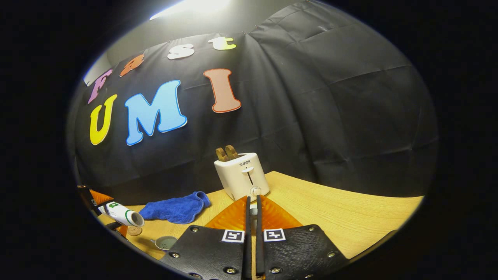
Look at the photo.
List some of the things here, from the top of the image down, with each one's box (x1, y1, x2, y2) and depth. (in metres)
blue letter M: [124, 80, 187, 146]; 0.496 m
white toaster: [214, 153, 270, 202]; 0.352 m
blue cloth: [139, 191, 211, 224]; 0.342 m

